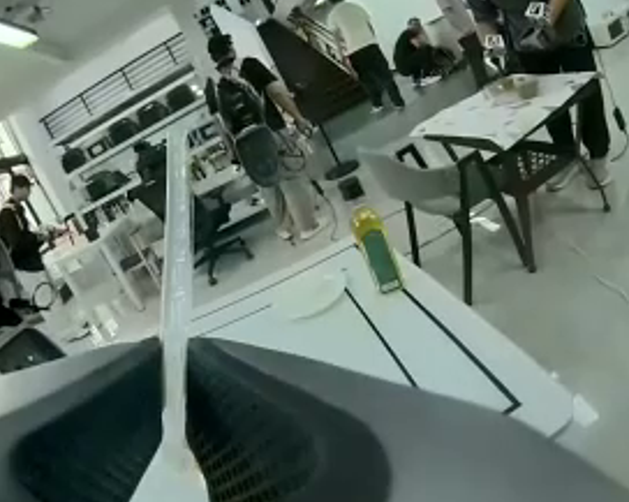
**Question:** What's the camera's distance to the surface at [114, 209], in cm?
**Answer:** approximately 342.5 centimeters

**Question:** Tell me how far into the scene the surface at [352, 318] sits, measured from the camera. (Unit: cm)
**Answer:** approximately 65.5 centimeters

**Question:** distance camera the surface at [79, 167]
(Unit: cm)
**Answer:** approximately 318.5 centimeters

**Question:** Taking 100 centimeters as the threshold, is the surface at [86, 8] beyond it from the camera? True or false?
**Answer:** true

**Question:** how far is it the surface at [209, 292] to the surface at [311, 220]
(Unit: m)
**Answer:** approximately 1.087 meters

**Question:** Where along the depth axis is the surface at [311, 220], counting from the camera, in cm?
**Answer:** approximately 321.3 centimeters

